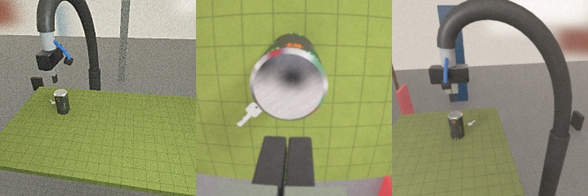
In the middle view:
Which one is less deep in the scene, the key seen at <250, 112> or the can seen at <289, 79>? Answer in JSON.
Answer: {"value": "can"}
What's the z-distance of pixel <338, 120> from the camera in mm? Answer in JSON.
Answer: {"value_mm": 317}
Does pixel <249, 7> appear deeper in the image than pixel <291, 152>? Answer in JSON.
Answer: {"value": true}
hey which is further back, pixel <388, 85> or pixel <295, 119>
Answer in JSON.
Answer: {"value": "pixel <388, 85>"}
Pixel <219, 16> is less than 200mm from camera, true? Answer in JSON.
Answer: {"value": false}
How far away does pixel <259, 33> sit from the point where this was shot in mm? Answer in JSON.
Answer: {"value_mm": 264}
